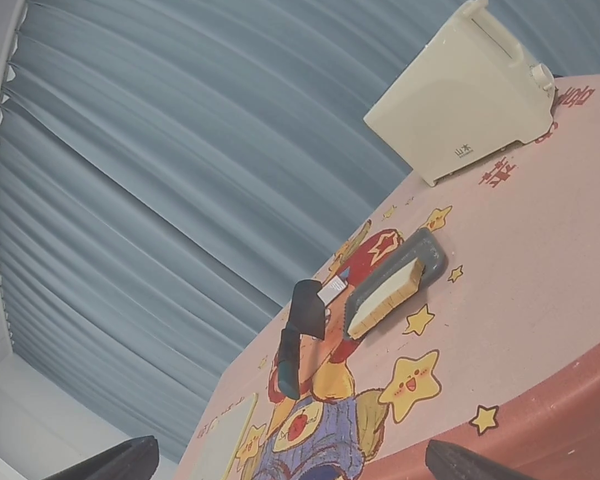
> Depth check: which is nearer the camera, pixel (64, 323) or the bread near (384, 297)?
The bread near (384, 297)
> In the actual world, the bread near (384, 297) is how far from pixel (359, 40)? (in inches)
40.9 in
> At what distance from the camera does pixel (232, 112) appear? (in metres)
1.112 m
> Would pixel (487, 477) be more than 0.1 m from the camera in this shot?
No
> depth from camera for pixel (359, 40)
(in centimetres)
94.9 cm
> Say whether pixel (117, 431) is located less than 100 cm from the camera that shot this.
No
